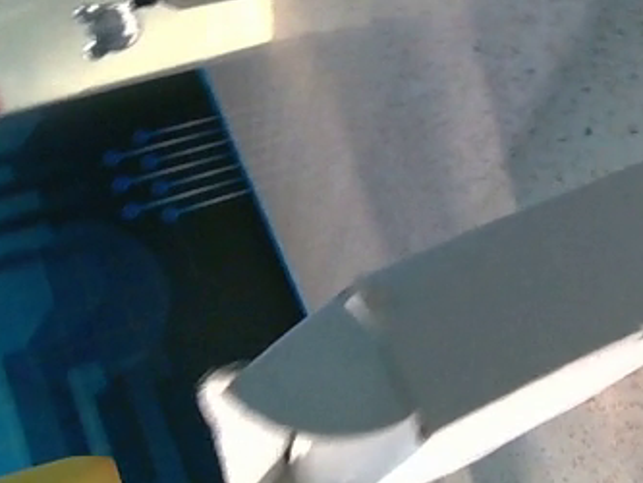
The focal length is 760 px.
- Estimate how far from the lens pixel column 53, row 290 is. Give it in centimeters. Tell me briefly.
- Approximately 86.2 cm.
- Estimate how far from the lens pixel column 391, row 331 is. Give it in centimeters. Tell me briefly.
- Approximately 12.1 cm.
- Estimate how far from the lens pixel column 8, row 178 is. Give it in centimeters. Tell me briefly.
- Approximately 90.9 cm.
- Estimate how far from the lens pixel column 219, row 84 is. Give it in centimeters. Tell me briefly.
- Approximately 86.8 cm.
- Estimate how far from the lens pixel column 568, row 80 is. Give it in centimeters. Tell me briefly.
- Approximately 26.1 cm.
